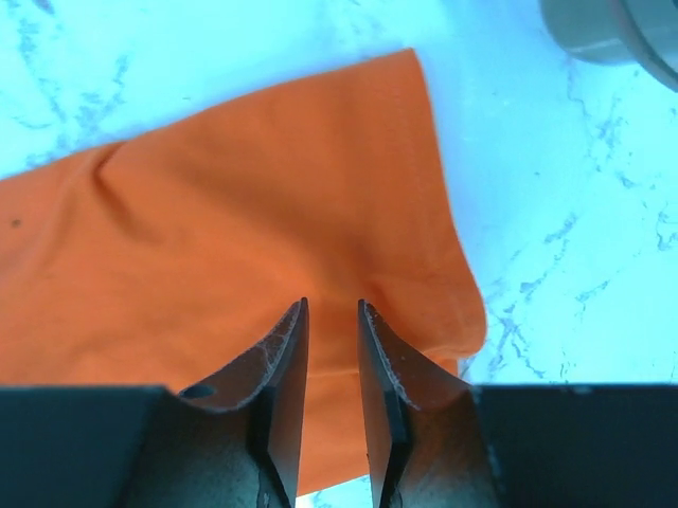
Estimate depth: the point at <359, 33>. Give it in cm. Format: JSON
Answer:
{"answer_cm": 16.7}
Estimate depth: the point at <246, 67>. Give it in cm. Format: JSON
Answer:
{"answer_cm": 17.0}
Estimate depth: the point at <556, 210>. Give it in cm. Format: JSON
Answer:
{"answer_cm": 18.2}
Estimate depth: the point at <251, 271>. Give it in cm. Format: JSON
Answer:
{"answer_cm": 18.5}
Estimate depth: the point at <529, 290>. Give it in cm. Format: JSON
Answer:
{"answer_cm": 19.0}
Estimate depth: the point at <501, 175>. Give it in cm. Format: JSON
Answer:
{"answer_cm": 17.8}
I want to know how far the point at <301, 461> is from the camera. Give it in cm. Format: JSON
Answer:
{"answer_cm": 20.5}
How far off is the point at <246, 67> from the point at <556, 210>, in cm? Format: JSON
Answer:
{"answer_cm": 14.7}
